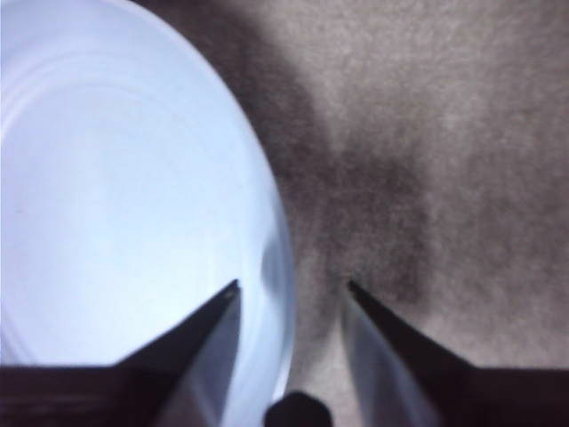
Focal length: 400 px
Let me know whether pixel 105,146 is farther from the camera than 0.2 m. No
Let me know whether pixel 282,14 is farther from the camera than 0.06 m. Yes
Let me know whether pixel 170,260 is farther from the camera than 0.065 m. Yes
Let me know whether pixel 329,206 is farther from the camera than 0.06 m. Yes
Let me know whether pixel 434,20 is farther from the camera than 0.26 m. No
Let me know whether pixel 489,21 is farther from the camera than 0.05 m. Yes
